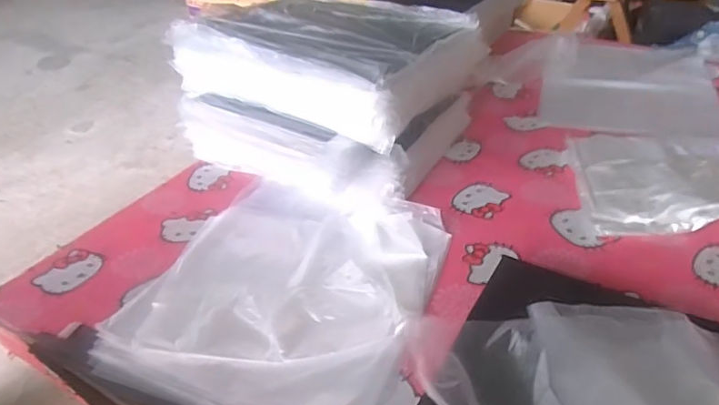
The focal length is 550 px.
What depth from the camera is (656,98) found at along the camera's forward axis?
3.498ft

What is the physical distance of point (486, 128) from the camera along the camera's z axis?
1.01 metres

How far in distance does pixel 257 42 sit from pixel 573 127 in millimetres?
572

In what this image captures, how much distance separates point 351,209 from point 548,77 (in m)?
0.57

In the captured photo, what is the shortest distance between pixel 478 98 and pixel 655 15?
677mm

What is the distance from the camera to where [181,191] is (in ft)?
2.94

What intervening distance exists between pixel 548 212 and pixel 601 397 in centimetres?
38.1

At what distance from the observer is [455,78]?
2.928 feet

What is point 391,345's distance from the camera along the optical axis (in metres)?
0.59

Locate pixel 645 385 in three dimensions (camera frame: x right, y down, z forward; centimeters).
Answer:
(23.3, 14.9, 44.5)

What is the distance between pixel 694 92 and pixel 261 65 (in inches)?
33.31

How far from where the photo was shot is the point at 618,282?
676mm

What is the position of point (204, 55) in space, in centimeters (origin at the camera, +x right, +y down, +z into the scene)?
(-24.1, -22.7, 86.4)

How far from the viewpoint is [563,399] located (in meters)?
0.45

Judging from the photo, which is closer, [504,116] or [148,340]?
[148,340]

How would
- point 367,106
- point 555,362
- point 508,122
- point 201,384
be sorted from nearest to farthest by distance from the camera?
point 555,362
point 201,384
point 367,106
point 508,122

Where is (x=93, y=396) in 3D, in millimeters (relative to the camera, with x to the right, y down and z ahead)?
(-276, 201, 582)

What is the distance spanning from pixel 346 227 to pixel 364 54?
0.803ft

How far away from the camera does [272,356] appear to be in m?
0.60

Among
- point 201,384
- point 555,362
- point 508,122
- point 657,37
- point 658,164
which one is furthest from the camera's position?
point 657,37

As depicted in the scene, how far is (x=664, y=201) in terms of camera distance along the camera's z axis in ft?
2.48

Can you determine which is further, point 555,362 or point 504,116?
point 504,116

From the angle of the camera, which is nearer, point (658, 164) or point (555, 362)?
point (555, 362)
